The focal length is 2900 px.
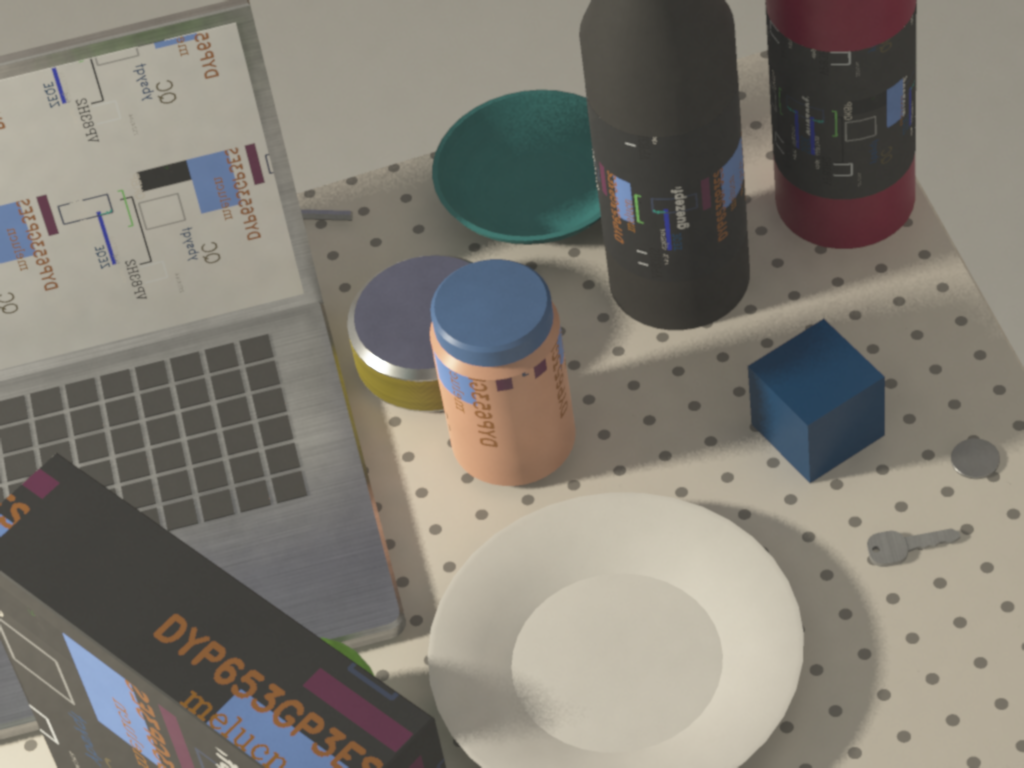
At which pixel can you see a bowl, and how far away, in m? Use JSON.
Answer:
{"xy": [520, 168], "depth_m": 1.612}

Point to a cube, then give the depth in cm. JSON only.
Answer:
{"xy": [817, 400], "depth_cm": 143.5}

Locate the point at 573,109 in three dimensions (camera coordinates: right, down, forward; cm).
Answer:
(3.4, -15.3, 161.2)

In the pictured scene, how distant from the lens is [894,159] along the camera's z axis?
59.60 inches

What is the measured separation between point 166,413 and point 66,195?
12.9 centimetres

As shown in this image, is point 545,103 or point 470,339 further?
point 545,103

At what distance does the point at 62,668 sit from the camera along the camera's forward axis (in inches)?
44.84

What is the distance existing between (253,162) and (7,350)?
6.76 inches

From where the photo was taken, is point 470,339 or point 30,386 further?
point 30,386

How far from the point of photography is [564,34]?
2737mm

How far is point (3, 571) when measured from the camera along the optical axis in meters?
1.11

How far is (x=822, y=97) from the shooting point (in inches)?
57.79

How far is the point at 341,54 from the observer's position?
275.2cm

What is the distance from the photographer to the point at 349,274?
5.193 feet

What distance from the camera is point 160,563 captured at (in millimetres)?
1103

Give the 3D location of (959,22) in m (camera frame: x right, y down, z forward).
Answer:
(0.415, -0.336, 2.693)

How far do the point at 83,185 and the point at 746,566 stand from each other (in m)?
0.39

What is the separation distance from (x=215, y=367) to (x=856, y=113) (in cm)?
36.1

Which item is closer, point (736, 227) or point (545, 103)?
point (736, 227)
